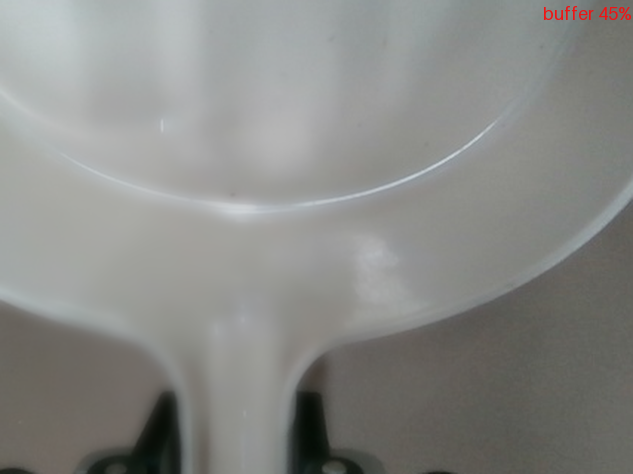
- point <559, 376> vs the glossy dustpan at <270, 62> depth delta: 0.049 m
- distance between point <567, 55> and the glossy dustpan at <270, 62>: 0.083 m
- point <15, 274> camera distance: 0.134 m
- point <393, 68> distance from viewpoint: 0.169 m
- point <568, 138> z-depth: 0.155 m
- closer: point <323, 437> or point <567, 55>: Point <323, 437>
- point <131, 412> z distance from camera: 0.221 m
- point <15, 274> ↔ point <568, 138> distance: 0.145 m
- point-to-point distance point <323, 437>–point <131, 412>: 0.116 m
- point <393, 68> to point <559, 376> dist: 0.129 m
